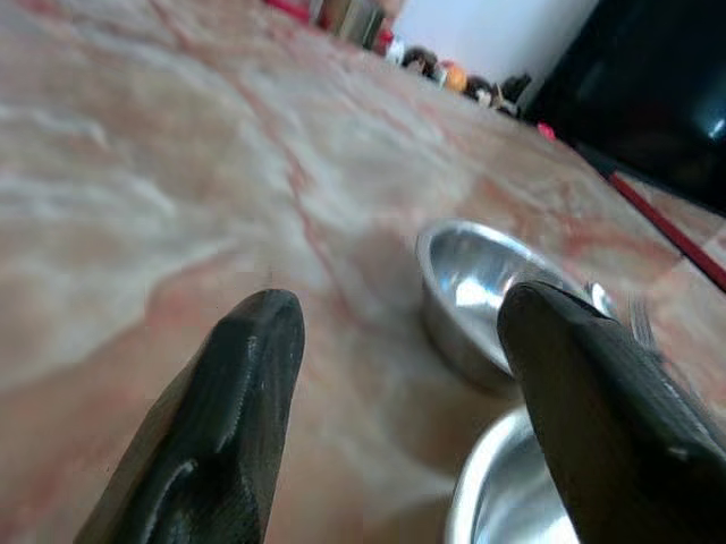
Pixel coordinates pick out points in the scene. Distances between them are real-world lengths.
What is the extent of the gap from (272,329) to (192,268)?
15.0 cm

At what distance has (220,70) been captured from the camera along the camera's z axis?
0.429 m

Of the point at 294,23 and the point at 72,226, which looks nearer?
the point at 72,226

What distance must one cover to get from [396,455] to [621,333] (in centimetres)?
12.3

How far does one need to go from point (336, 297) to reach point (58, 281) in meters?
0.119

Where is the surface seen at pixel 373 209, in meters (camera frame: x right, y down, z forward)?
(0.005, -0.046, 0.331)

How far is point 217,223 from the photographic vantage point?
244 millimetres

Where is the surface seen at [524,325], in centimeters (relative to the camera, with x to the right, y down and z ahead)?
(3.2, 1.1, 9.4)

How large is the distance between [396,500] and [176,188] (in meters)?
0.195

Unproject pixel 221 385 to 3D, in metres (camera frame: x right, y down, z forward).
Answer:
(-0.020, 0.016, 0.064)

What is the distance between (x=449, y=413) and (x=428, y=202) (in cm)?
21.8

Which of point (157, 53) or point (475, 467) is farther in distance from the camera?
point (157, 53)

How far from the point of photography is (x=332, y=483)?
158 mm

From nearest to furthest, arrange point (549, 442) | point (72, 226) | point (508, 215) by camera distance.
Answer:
point (549, 442), point (72, 226), point (508, 215)

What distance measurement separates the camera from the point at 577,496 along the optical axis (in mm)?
72

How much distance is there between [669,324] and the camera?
400 millimetres

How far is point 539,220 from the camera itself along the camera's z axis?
18.71 inches

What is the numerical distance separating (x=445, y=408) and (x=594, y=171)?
2.406 feet

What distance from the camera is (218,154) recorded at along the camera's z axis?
0.302 m

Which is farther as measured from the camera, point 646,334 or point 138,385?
point 646,334

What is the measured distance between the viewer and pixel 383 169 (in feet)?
1.322

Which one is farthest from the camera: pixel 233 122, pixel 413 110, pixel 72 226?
pixel 413 110

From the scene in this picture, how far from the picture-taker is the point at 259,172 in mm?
305
